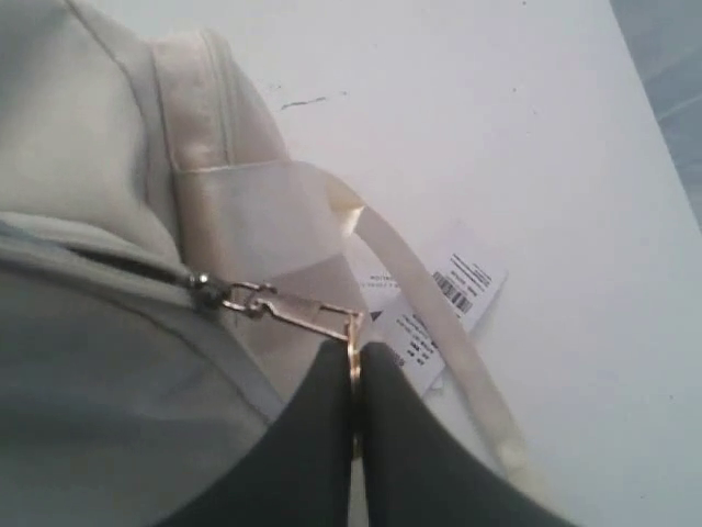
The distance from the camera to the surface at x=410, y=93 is 0.35 m.
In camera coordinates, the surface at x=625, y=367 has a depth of 0.35 m.
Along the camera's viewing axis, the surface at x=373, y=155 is 0.33 m out.
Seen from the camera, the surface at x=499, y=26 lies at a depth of 0.38 m.
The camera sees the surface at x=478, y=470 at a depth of 0.07 m.
